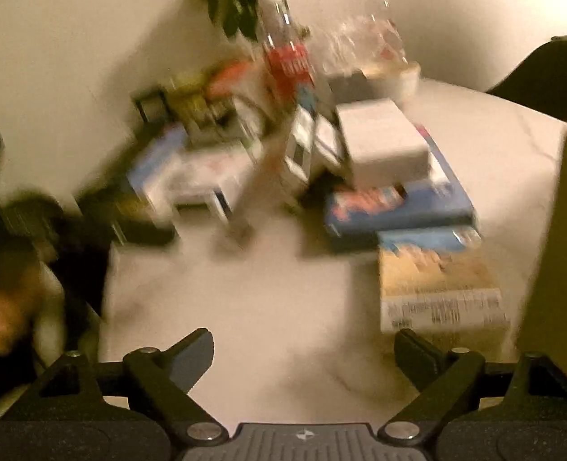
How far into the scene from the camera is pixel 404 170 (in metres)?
0.237

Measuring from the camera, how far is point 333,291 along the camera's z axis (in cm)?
20.9

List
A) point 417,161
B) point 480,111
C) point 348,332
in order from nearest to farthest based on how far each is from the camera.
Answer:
1. point 348,332
2. point 417,161
3. point 480,111

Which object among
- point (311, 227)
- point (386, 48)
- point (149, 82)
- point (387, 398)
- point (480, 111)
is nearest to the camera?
point (387, 398)

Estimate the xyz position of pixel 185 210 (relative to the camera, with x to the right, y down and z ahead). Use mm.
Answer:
(-100, -22, 333)

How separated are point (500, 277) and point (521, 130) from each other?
0.269 m

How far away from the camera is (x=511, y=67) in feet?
2.651

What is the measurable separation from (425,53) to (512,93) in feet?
0.800

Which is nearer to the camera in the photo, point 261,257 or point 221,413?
point 221,413

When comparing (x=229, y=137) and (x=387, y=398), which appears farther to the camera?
(x=229, y=137)

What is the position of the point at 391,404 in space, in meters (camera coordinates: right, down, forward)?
(0.051, 0.082, 0.138)

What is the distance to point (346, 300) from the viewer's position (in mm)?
201

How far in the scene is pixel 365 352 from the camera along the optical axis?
167 millimetres

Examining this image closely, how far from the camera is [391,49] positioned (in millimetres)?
477

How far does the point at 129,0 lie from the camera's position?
48.1 cm

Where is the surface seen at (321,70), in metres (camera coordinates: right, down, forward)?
(0.052, -0.236, 0.451)

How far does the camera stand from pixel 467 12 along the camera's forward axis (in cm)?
68.2

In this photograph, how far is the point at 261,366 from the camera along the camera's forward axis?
0.584ft

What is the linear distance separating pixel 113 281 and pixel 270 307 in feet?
0.577

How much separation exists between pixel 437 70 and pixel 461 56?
0.107 meters

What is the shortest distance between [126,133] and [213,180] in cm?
40.3

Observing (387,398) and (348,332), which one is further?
(348,332)

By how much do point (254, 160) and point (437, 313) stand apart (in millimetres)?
285
